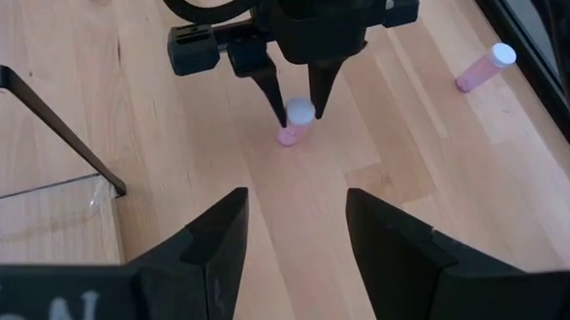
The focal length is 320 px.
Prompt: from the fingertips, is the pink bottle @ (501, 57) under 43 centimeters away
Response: Yep.

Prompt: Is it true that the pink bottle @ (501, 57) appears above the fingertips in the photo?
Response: Yep.

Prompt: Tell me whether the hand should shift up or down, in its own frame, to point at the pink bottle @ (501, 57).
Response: Up.

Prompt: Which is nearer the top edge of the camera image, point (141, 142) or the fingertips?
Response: Point (141, 142).

